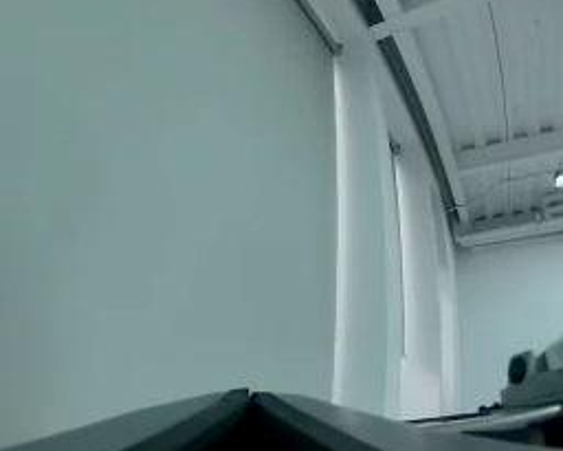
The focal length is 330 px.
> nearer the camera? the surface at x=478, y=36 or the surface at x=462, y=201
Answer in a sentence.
Between the surface at x=478, y=36 and the surface at x=462, y=201, the one closer to the camera is the surface at x=478, y=36.
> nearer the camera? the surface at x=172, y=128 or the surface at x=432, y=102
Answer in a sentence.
Between the surface at x=172, y=128 and the surface at x=432, y=102, the one closer to the camera is the surface at x=172, y=128.
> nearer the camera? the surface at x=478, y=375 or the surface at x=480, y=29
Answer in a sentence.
Between the surface at x=478, y=375 and the surface at x=480, y=29, the one closer to the camera is the surface at x=480, y=29.
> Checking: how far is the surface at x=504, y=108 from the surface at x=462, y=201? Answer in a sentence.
The actual distance between the surface at x=504, y=108 and the surface at x=462, y=201 is close to 118 cm.
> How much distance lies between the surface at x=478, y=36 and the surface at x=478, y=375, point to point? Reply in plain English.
Straight-line distance, the surface at x=478, y=36 to the surface at x=478, y=375: 351 cm.
